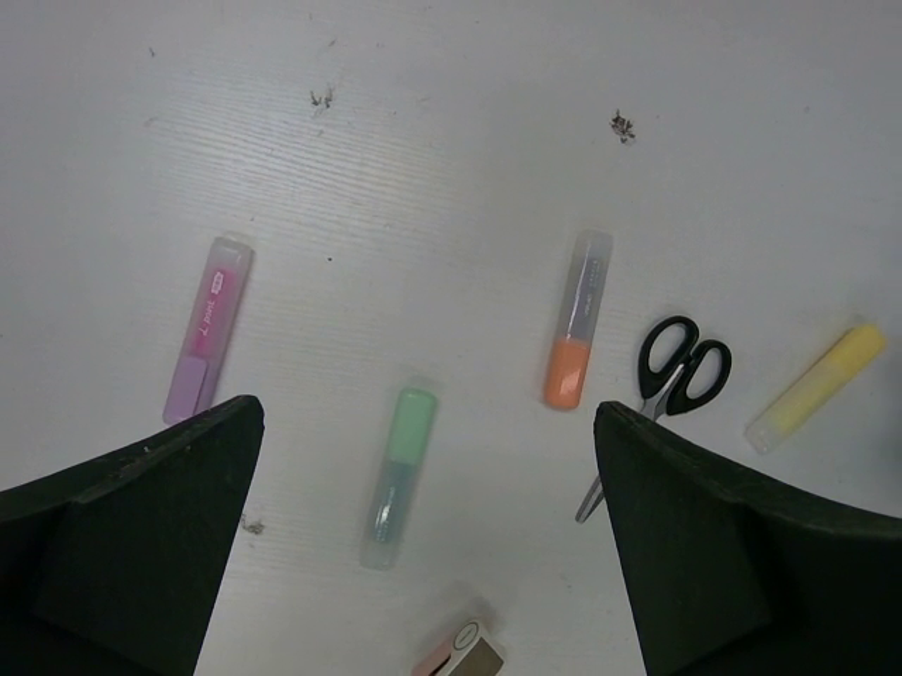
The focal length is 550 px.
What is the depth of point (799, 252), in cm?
38.9
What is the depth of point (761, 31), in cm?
37.9
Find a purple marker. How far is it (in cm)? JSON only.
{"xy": [202, 355], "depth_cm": 32.6}
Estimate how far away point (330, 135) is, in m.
0.343
